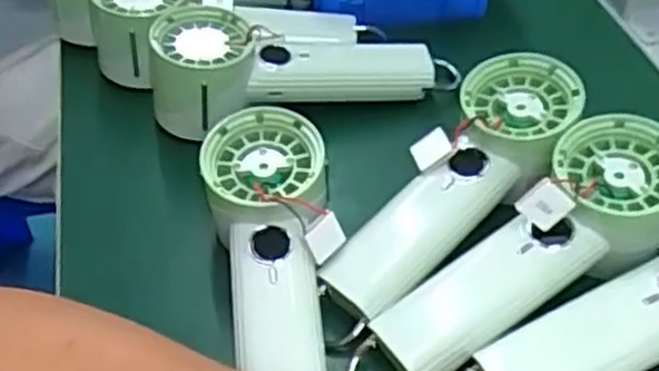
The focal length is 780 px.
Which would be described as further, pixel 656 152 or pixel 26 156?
pixel 26 156

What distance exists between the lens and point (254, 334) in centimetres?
38.8

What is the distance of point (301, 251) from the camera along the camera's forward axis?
37.4cm

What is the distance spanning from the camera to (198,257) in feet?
1.613

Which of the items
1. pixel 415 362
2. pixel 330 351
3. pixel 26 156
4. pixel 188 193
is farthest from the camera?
pixel 26 156

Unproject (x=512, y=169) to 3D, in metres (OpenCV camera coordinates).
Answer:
(0.096, -0.008, 0.414)

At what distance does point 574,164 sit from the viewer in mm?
399

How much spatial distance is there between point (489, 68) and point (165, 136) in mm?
202

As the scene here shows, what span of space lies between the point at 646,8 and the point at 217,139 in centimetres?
33.8

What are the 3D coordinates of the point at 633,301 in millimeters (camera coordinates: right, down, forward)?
(138, 53, 359)

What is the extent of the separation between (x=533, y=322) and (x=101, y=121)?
309mm

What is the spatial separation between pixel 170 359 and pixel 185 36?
0.240m

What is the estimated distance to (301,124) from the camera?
404mm

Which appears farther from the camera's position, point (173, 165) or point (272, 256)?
point (173, 165)

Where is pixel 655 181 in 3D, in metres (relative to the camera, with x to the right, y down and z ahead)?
(0.158, -0.002, 0.383)

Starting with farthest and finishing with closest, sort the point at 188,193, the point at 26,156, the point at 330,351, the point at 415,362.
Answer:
the point at 26,156
the point at 188,193
the point at 330,351
the point at 415,362

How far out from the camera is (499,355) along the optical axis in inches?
14.14

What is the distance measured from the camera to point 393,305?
377mm

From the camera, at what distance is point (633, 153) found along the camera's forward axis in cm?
39.4

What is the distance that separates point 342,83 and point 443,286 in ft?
0.530

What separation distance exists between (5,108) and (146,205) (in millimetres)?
341

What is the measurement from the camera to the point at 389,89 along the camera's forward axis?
0.492 m

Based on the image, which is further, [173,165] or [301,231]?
[173,165]
